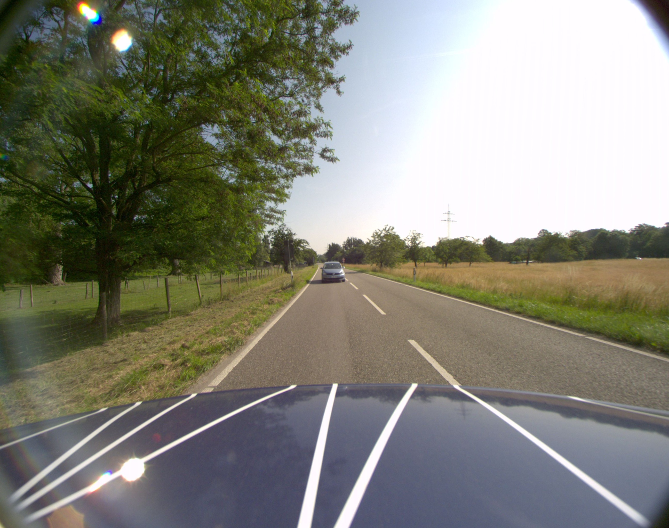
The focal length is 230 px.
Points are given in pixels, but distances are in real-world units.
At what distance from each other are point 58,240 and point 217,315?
5.78 m

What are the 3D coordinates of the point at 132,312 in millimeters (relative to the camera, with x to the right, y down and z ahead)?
(-11125, 2520, 12850)

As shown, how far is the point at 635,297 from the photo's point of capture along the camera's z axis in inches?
225

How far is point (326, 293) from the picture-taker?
1250 cm

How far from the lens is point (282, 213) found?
36.5ft

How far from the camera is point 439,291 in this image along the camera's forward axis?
34.4 ft

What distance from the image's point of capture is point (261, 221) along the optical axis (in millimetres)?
9529

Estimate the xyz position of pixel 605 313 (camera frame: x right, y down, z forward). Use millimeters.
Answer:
(6634, 1159, 5784)

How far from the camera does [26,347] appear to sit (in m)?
7.63

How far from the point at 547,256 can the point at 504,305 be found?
95028 mm

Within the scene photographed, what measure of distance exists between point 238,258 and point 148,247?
151 inches

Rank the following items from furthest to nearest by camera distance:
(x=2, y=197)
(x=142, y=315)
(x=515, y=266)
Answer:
(x=515, y=266)
(x=142, y=315)
(x=2, y=197)

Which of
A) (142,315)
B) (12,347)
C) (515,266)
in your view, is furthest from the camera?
(515,266)

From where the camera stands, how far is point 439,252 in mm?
51917

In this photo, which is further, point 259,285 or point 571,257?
point 571,257

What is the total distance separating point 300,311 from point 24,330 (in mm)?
12250

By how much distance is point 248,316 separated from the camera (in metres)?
7.21

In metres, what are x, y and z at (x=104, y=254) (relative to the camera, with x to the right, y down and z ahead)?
(-8.16, -0.43, 8.28)

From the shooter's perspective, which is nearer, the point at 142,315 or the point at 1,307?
the point at 142,315

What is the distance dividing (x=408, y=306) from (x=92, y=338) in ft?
35.4

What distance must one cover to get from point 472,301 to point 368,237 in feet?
90.0

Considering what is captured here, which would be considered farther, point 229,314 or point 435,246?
point 435,246

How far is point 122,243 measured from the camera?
7.80m
